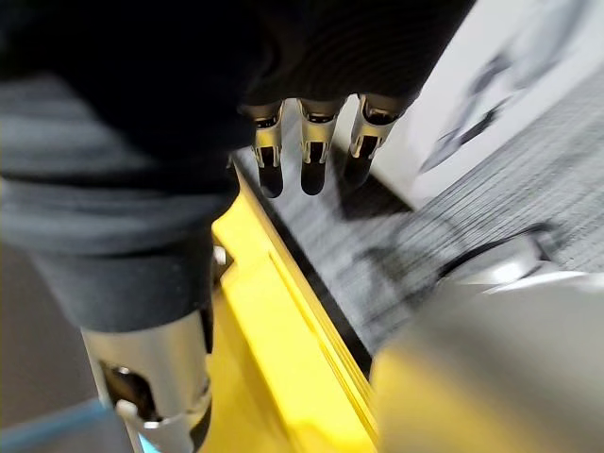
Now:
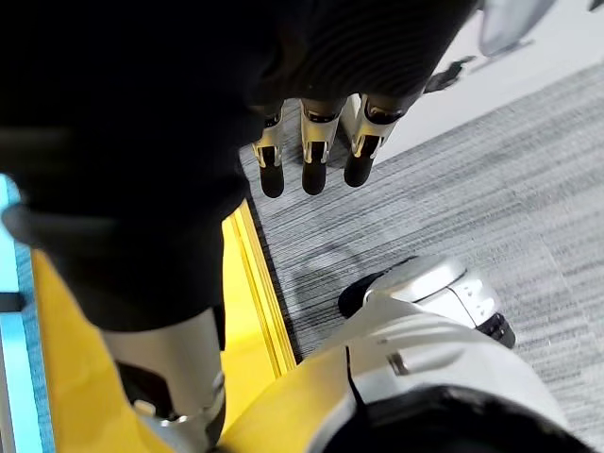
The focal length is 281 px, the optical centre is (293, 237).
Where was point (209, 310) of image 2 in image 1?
on the gripper
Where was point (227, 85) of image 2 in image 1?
on the gripper
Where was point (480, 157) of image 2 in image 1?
[550, 164]
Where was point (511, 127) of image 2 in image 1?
[575, 122]
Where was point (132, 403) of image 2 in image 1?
on the gripper
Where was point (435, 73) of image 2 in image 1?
[468, 128]
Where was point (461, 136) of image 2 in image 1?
[519, 147]
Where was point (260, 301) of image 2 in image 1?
[356, 388]
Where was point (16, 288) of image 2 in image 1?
hidden
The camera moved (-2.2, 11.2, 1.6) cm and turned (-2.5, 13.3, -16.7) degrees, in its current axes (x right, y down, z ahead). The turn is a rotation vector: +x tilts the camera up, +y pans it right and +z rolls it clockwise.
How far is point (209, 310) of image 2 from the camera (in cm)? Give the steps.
Same point in image 1: it moves with the camera, so can't triangulate
Depth by eye ≈ 6.5 cm
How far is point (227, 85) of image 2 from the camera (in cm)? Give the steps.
Same point in image 1: it moves with the camera, so can't triangulate
Depth by eye ≈ 4.8 cm
